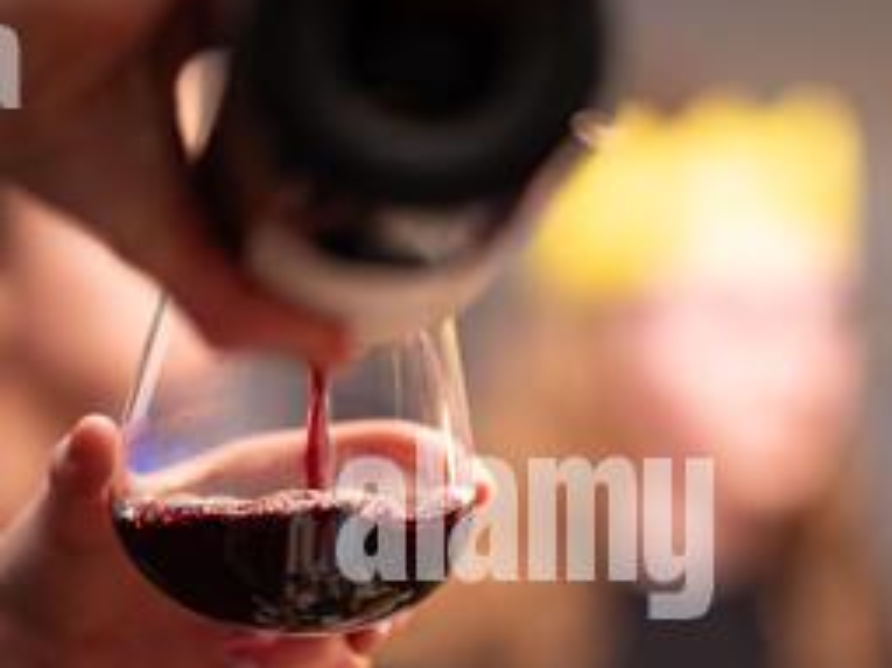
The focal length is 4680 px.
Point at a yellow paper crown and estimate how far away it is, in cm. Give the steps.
Pixel: (708, 197)
Endpoints: (533, 246), (862, 155)
Span in pixels = sqrt((862 - 533)^2 + (246 - 155)^2) = 341 px
True span: about 18.9 cm
Distance = focal length * true span / span in pixels = 4680 * 18.9 / 341 = 259.4 cm
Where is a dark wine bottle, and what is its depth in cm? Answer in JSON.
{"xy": [407, 75], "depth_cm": 92.2}
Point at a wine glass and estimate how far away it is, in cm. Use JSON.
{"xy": [281, 561], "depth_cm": 113.0}
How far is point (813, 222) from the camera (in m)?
2.574
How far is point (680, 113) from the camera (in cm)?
262.0
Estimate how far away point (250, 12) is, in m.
0.926
